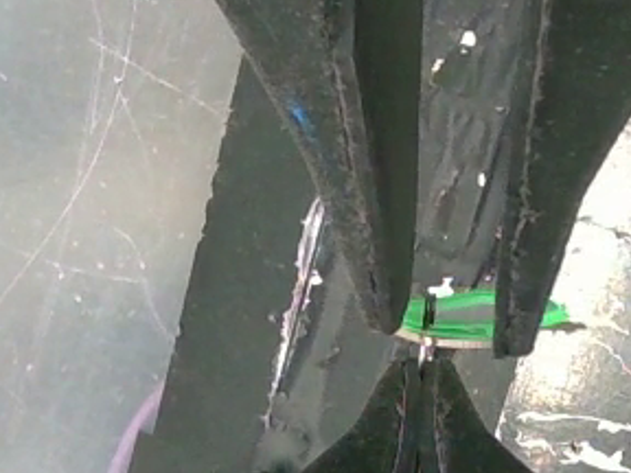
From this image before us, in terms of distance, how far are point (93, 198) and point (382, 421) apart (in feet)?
1.075

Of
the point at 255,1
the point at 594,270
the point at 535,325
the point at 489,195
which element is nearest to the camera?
the point at 255,1

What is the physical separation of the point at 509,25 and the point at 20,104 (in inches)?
9.75

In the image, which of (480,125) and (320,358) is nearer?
(480,125)

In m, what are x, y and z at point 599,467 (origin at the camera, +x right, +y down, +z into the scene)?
(0.102, 0.083, 0.295)

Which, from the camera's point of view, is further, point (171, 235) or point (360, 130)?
point (171, 235)

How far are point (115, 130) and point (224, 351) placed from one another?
0.374 feet

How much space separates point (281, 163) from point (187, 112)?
0.054 meters

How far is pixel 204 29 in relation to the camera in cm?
37.9

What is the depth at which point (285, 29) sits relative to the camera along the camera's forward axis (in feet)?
0.316

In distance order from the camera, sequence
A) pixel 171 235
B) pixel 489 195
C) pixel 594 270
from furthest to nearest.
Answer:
pixel 171 235, pixel 489 195, pixel 594 270

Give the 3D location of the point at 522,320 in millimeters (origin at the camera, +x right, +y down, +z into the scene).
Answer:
(31, 12, 124)

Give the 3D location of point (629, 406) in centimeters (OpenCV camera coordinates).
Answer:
(11.0, 6.0, 28.9)

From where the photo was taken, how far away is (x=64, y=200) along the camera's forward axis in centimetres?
42.6

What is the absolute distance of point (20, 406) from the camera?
1.469 ft

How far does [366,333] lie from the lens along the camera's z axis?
347 mm

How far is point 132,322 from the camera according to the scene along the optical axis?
40.7cm

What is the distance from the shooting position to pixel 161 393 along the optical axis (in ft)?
1.311

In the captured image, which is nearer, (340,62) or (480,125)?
(340,62)

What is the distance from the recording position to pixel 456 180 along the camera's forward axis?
325mm

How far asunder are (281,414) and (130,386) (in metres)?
0.083

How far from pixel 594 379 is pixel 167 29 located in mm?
235

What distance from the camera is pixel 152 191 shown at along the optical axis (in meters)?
0.397
